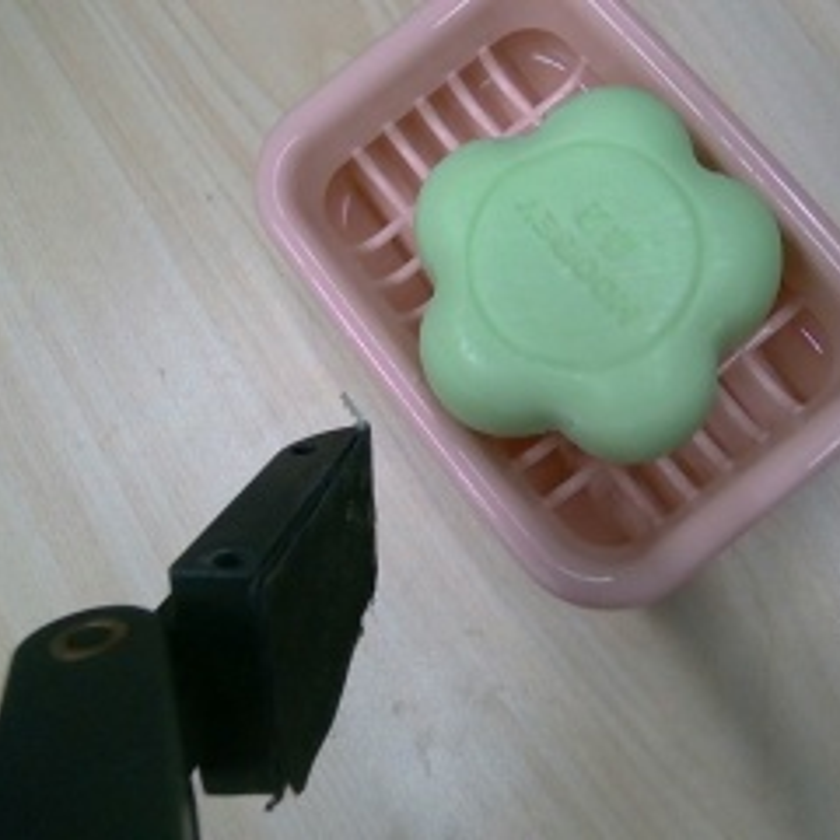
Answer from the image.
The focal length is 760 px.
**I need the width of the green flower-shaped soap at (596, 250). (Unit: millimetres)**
approximately 59 millimetres

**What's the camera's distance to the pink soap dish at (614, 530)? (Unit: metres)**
approximately 0.149 metres

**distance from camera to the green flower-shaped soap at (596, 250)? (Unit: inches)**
approximately 4.9 inches

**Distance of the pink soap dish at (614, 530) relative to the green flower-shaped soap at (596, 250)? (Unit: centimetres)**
approximately 5.5 centimetres

